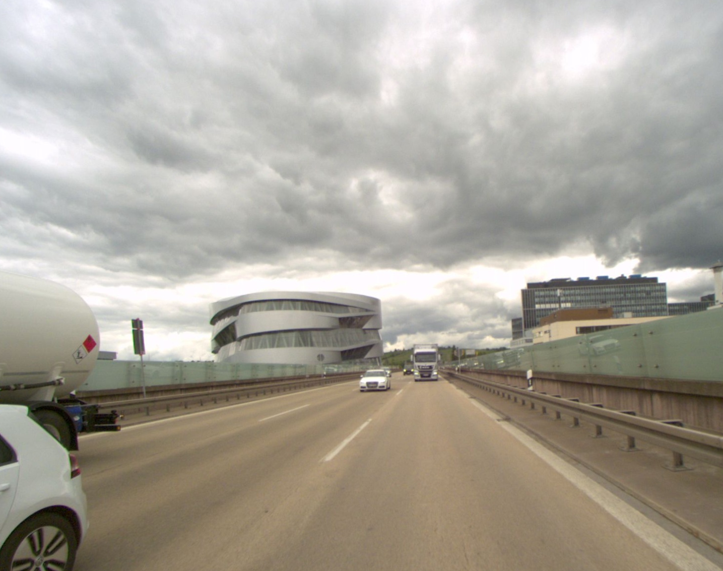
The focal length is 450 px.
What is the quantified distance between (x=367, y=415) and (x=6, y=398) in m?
9.92

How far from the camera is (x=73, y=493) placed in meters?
3.59

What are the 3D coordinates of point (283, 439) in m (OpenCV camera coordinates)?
(-1.82, 3.70, 10.73)

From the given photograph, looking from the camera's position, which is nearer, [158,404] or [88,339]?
[88,339]

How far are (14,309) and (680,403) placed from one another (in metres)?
10.4

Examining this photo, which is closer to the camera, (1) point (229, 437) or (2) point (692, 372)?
(2) point (692, 372)

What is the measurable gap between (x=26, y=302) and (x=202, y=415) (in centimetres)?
1080

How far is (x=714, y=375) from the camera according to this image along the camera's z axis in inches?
219

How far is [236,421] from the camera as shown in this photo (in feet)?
49.9

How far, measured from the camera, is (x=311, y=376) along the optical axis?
42.6 meters

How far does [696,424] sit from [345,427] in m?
8.62

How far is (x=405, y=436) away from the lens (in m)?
10.2

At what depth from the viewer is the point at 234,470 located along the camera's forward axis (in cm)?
772

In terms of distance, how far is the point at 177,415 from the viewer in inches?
701

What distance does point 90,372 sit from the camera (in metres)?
8.98

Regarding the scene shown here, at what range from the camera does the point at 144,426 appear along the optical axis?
15.1 metres

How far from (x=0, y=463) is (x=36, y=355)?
5333 mm

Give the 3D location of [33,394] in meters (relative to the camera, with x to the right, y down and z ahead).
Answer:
(-5.08, 1.79, 7.76)

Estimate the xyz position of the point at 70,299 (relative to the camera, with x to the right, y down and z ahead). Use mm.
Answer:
(-5233, 354, 9265)

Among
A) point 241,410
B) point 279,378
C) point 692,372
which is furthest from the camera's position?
point 279,378

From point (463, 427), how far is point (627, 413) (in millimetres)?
4171

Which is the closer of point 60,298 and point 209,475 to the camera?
point 209,475

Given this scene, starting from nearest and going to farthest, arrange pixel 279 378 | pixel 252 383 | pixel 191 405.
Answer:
pixel 191 405, pixel 252 383, pixel 279 378
